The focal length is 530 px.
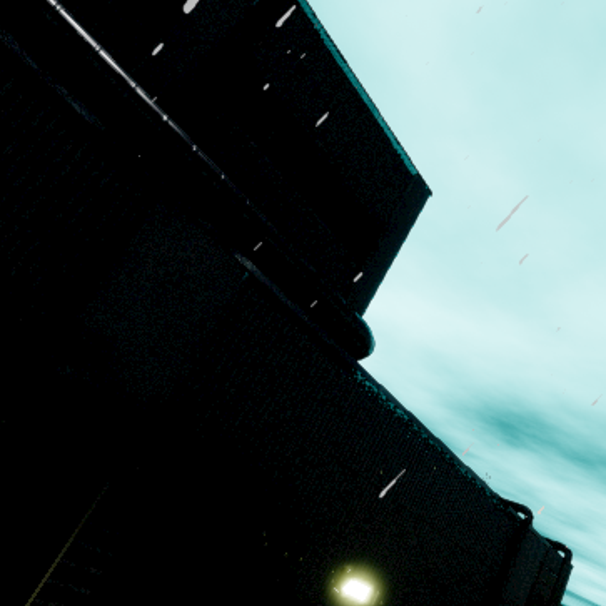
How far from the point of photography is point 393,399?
6298 millimetres

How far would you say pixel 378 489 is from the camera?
655cm

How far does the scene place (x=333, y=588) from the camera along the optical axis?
6.12 m

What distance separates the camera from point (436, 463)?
728 centimetres

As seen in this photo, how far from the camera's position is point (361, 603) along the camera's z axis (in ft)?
21.1

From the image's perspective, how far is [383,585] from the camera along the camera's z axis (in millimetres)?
6663
